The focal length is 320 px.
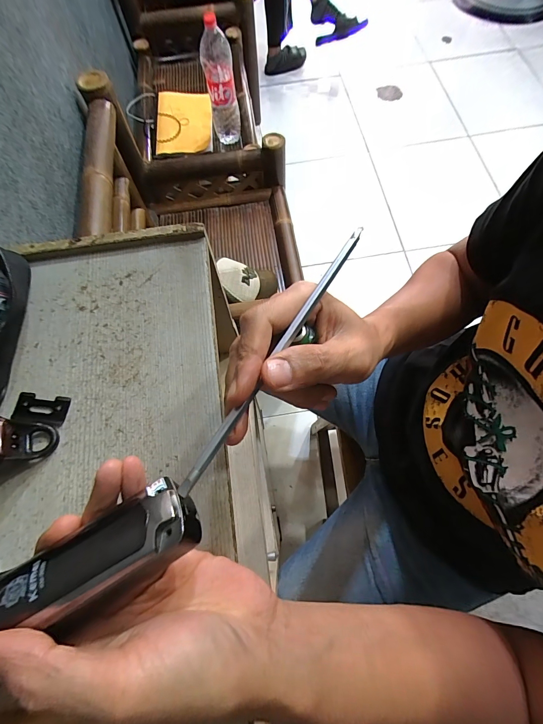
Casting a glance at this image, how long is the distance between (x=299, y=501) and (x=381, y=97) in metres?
2.003

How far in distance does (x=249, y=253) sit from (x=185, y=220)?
0.264 m

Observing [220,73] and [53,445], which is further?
[220,73]

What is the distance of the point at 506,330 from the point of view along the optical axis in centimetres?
28.0

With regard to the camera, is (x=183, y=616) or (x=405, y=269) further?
(x=405, y=269)

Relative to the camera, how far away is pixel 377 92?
169.6 cm

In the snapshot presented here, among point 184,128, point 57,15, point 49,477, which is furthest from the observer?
point 184,128

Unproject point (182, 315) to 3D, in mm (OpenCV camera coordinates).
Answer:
(-75, -39, 273)

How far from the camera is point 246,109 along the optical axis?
1131mm

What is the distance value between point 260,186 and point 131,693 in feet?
3.992

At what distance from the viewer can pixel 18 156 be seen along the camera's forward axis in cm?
56.4

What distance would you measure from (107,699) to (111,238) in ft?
0.993

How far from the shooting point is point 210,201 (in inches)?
42.36

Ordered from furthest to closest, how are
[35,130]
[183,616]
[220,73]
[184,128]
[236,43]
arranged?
[236,43] → [184,128] → [220,73] → [35,130] → [183,616]

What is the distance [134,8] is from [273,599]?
6.854 ft

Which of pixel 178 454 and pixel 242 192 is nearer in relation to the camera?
pixel 178 454

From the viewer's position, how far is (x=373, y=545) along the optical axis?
0.479 metres

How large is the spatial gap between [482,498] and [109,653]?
0.987ft

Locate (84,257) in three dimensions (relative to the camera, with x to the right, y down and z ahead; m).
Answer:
(-0.170, -0.095, 0.294)

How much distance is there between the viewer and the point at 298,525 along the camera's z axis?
102.1 cm

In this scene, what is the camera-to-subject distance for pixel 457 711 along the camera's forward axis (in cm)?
21.2

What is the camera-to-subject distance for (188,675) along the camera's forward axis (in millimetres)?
131

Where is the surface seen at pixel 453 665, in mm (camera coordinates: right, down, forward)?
(128, 213, 227)
